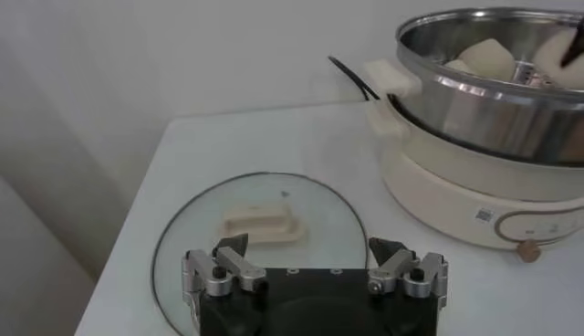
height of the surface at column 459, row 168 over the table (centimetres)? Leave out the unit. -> 11.4
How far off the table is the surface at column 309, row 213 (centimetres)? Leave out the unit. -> 0.0
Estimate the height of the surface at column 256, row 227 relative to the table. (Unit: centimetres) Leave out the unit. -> 3.5
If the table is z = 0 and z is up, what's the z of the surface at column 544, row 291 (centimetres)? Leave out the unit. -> 0.0
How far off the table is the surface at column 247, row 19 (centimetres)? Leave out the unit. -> 18.9
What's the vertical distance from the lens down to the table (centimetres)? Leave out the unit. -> 34.0
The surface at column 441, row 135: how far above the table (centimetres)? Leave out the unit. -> 14.5
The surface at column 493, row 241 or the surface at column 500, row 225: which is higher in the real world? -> surface at column 500, row 225
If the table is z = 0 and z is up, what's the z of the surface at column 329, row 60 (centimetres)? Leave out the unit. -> 10.0
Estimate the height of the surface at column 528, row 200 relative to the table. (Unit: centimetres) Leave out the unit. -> 9.3
